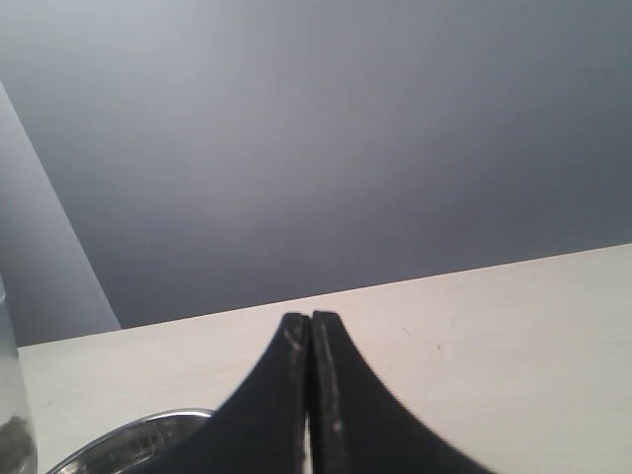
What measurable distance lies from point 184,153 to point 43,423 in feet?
1.366

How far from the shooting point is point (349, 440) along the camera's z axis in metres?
0.067

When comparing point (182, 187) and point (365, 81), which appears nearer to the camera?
point (365, 81)

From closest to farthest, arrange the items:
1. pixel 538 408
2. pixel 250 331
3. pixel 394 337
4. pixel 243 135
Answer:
pixel 538 408 → pixel 394 337 → pixel 250 331 → pixel 243 135

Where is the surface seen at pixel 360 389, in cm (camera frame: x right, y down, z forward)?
(0.8, 2.9, 8.2)

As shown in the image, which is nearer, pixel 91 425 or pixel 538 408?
pixel 538 408

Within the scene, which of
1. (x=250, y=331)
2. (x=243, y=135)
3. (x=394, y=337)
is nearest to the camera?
(x=394, y=337)

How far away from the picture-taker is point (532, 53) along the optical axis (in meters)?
0.613

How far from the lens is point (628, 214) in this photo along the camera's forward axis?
68.8 centimetres

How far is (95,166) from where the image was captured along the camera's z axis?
83.0cm

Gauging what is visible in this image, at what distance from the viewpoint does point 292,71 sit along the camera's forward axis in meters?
0.686

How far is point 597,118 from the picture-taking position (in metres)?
0.637

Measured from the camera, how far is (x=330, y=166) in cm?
74.0

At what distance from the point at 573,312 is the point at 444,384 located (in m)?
0.145

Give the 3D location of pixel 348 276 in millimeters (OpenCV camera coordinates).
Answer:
(56, 99, 823)

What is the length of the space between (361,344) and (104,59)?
565mm

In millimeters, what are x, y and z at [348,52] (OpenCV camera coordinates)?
(45, -222, 658)

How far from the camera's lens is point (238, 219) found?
0.818 meters

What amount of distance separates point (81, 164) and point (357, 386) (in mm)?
862

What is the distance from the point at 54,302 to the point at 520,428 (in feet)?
2.913

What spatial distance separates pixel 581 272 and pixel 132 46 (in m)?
0.657

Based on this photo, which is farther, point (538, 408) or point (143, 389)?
point (143, 389)

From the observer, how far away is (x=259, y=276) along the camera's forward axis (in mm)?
862
